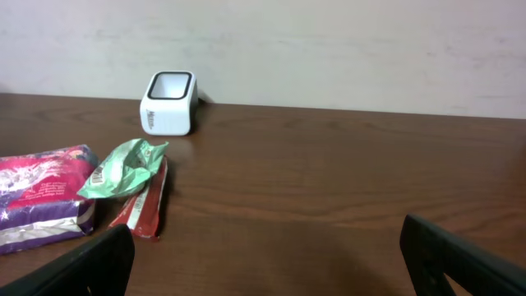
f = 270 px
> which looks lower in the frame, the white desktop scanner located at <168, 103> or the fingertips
In the frame, the fingertips appear lower than the white desktop scanner located at <168, 103>.
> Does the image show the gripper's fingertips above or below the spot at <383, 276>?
The gripper's fingertips appear above the spot at <383, 276> in the image.
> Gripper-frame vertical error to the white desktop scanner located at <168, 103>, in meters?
Move the gripper 0.052 meters down.
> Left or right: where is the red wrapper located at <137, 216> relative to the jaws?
Left.
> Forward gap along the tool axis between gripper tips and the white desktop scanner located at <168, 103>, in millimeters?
Approximately 380 millimeters.
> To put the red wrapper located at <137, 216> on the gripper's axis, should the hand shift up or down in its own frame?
It's down in the gripper's frame.
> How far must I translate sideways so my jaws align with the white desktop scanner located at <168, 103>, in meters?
Should be 0.162 meters left.
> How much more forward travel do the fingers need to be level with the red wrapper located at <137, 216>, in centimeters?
15.5 centimeters.
